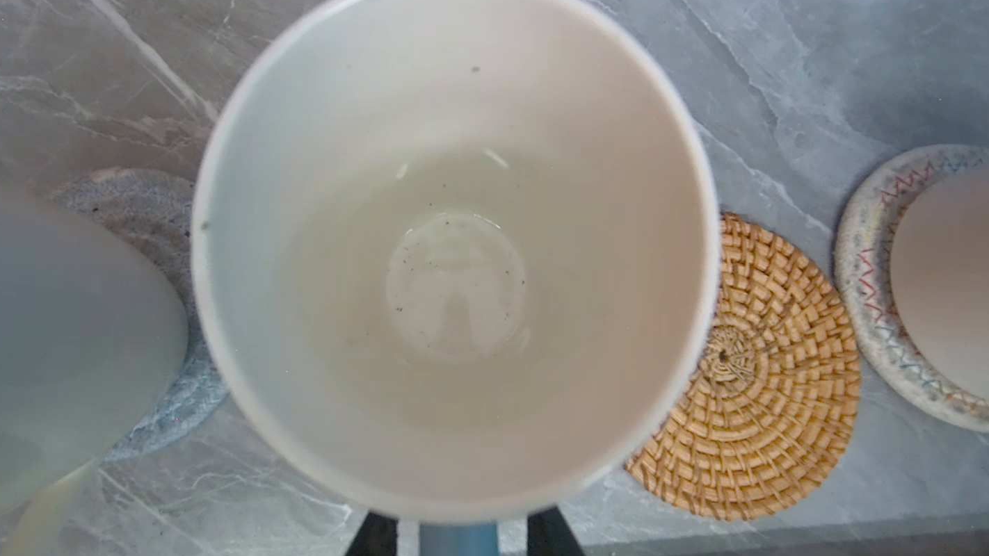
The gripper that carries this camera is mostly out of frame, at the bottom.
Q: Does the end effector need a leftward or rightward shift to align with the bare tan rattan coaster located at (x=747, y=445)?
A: Right.
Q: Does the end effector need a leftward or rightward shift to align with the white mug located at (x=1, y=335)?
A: Left.
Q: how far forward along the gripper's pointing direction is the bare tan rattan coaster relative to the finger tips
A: 6 centimetres.
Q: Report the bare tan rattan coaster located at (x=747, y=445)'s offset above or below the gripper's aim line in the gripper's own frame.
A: Down 5 centimetres.
